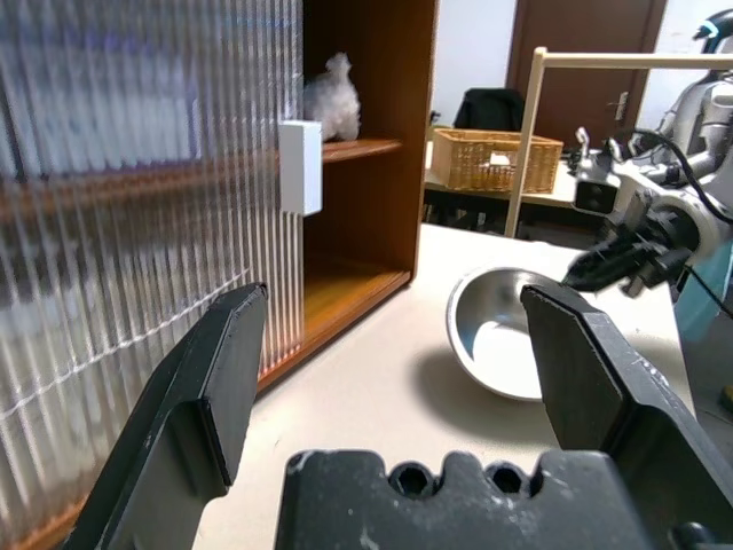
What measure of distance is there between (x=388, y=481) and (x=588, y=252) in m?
0.374

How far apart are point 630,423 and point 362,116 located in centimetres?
46.4

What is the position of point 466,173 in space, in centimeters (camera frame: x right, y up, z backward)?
(24.6, 24.9, -109.5)

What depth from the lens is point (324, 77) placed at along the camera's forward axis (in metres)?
0.408

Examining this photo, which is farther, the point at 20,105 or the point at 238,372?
the point at 20,105

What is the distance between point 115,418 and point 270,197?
0.160 meters

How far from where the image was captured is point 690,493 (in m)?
0.063

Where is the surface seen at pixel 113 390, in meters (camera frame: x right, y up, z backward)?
(-0.128, -0.058, -0.226)

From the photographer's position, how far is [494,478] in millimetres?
63

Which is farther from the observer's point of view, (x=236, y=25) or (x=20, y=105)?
(x=236, y=25)

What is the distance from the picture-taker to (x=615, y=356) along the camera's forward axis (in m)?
0.076

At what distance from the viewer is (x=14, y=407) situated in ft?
0.619

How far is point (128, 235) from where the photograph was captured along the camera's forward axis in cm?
21.8

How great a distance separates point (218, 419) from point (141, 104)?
7.61 inches

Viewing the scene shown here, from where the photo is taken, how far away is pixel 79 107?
0.618ft

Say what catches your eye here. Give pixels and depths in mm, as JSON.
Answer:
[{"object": "wicker basket", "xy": [496, 162], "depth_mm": 1075}]

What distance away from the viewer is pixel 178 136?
23.3 cm
